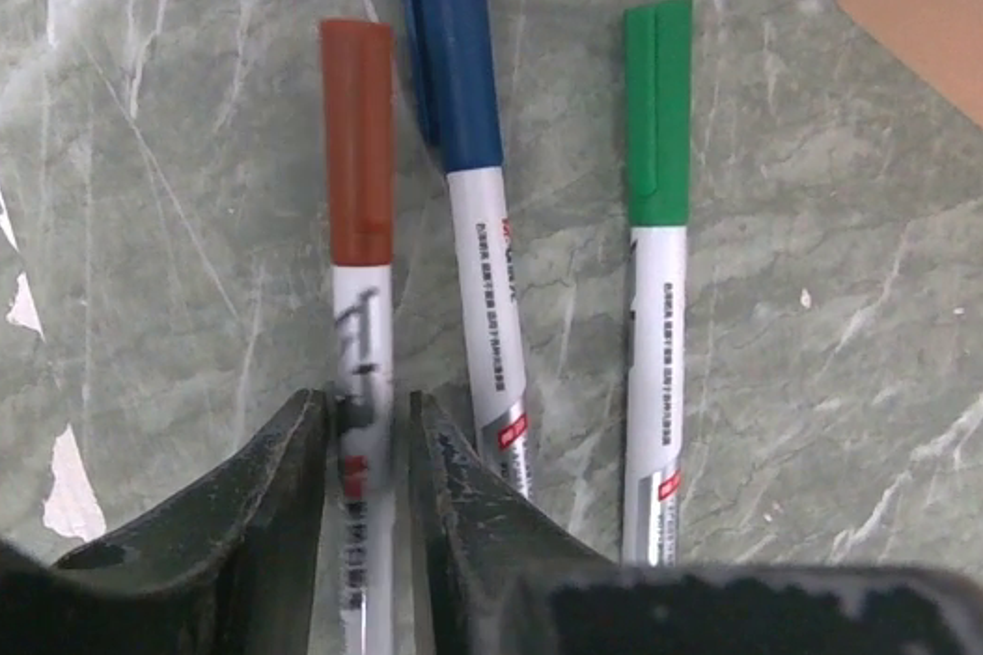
[request] Estimate the brown cap located at (357, 43)'s real width, not how big it looks in the image.
[reply] 0.4 inches
[request] I'm curious how long the brown cap located at (357, 43) is.
[reply] 1.6 inches
[request] How wide is the green cap located at (659, 27), for grasping purposes?
[reply] 0.4 inches
[request] Let me know the length of the green cap located at (659, 27).
[reply] 1.5 inches
[request] Find the distance between the green cap located at (659, 27) and the camera.
[reply] 5.6 inches
